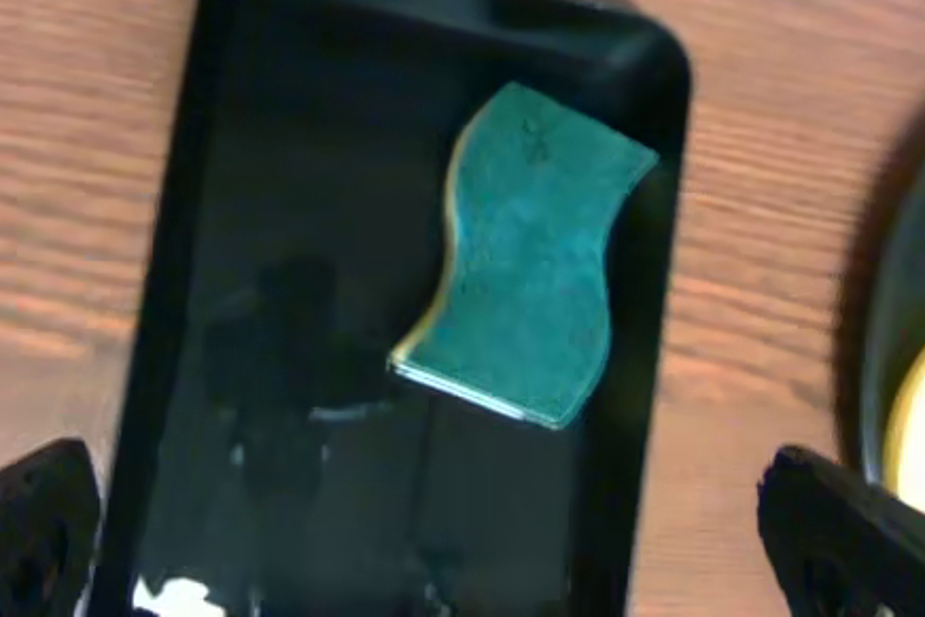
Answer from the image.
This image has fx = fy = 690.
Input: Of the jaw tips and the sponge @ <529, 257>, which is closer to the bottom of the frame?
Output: The jaw tips are closer to the bottom edge than the sponge @ <529, 257>.
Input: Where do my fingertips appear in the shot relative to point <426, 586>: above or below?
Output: The fingertips appear above point <426, 586> in the shot.
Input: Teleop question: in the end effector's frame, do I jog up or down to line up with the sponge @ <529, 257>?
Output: Move the gripper down.
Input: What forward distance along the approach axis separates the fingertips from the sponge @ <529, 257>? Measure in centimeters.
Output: Around 16.0 centimeters to go.
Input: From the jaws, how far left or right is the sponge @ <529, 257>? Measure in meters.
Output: Should be 0.037 meters to the right.
